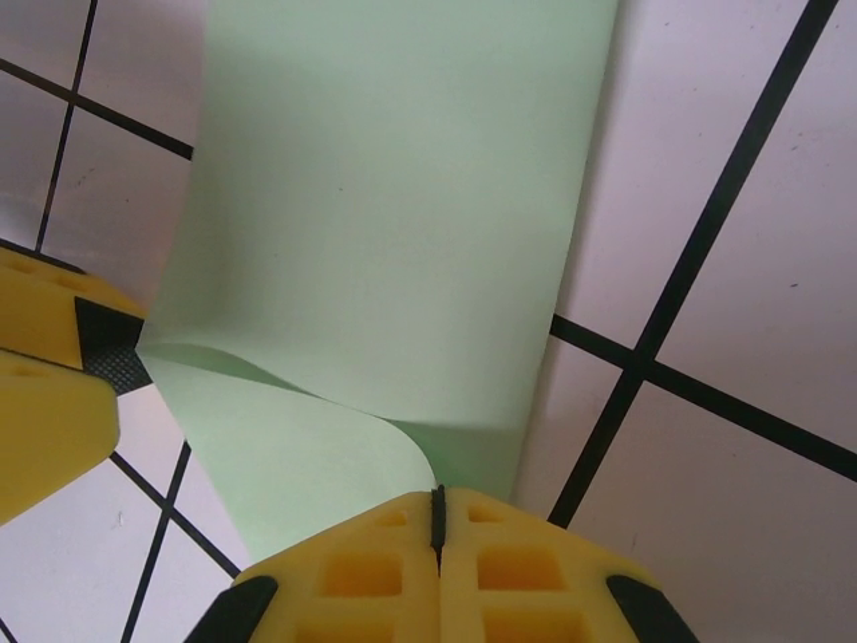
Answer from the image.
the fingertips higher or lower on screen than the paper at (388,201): lower
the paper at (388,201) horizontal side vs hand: left
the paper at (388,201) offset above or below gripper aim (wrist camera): up 44 millimetres
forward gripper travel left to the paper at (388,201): 52 millimetres
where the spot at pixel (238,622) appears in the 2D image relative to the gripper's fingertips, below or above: below
